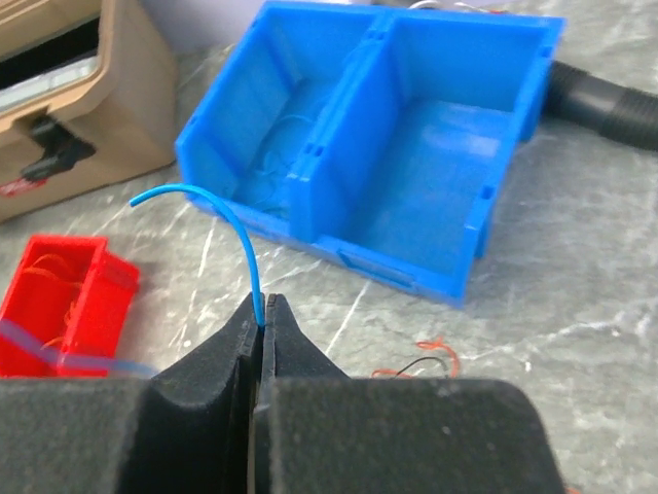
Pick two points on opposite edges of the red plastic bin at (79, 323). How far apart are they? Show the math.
Actual size ≈ 13.4 cm
Edge pixels: (7, 291), (120, 331)
Apparent size = sqrt((120 - 7)^2 + (331 - 291)^2) = 120 px
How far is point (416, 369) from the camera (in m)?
0.396
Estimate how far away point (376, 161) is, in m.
0.490
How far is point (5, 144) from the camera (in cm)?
49.0
